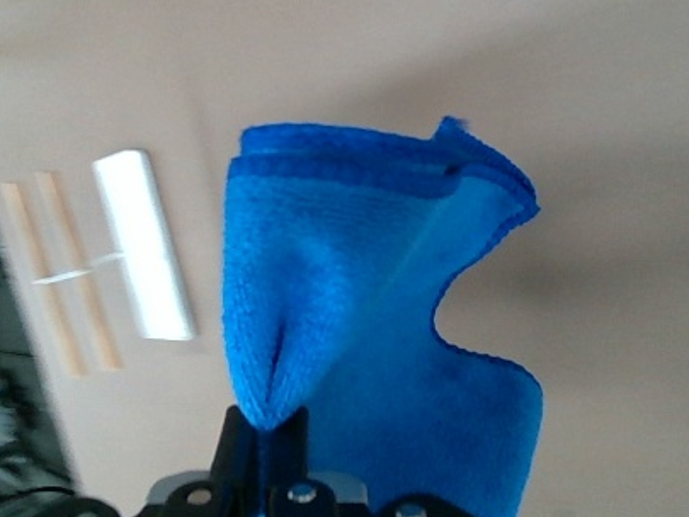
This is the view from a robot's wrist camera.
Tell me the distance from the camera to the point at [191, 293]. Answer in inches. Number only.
30.3

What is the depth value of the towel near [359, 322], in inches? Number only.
6.2

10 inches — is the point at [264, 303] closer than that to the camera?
yes

